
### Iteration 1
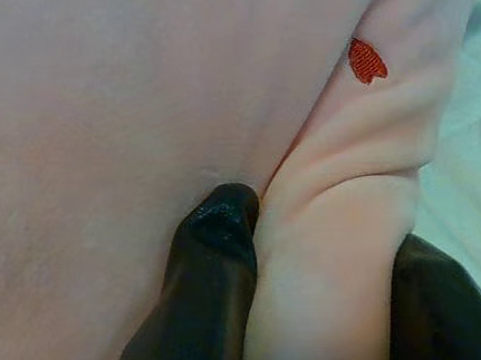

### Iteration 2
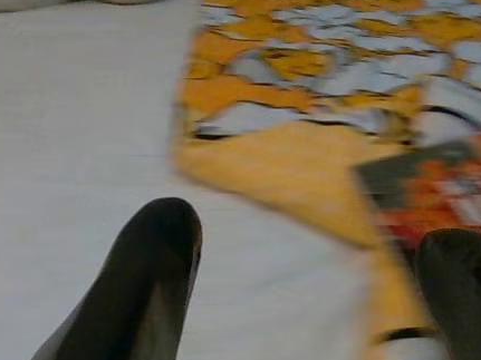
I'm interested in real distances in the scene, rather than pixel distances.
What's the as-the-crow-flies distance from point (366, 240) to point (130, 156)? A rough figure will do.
Approx. 25 centimetres.
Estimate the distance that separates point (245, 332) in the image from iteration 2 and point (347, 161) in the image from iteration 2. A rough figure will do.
Approx. 16 centimetres.
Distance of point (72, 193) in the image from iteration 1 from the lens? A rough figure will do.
Approx. 8 centimetres.
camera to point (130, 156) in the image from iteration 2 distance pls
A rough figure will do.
Approx. 44 centimetres.
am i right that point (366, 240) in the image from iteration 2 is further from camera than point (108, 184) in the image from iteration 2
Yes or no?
No.
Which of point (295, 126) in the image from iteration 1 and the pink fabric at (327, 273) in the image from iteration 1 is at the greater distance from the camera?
Point (295, 126) in the image from iteration 1.
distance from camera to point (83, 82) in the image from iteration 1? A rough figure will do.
Approx. 8 centimetres.
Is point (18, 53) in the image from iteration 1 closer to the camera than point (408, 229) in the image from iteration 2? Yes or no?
Yes.
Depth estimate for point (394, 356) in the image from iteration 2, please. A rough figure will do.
Approx. 22 centimetres.
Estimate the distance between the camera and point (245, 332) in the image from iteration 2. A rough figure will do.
Approx. 25 centimetres.
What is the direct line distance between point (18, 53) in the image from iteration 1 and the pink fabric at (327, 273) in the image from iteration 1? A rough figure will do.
Approx. 7 centimetres.
